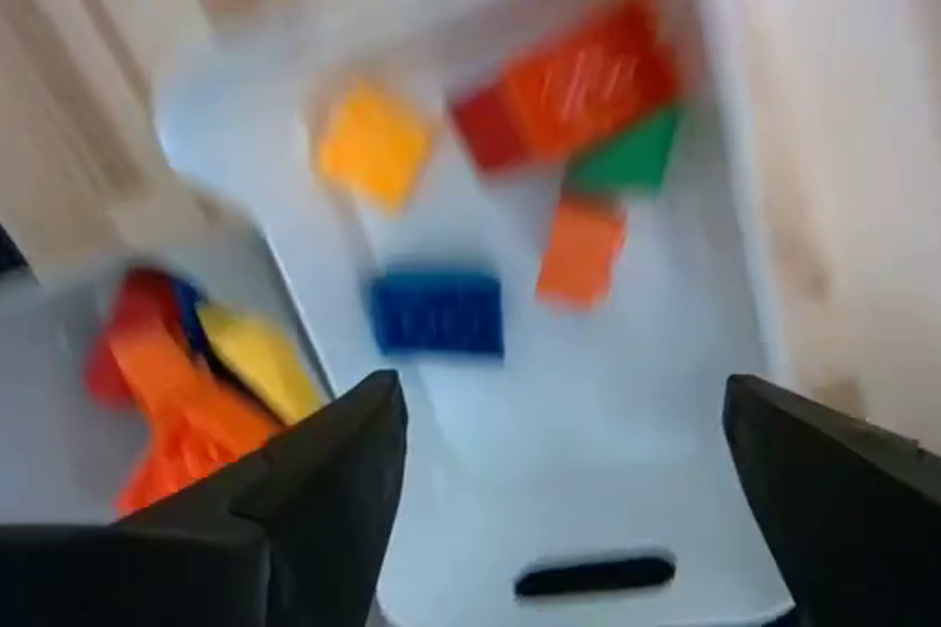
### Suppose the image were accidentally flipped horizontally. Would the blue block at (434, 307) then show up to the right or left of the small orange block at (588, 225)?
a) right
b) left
a

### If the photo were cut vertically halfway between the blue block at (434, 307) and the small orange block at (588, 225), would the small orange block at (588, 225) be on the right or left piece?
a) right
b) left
a

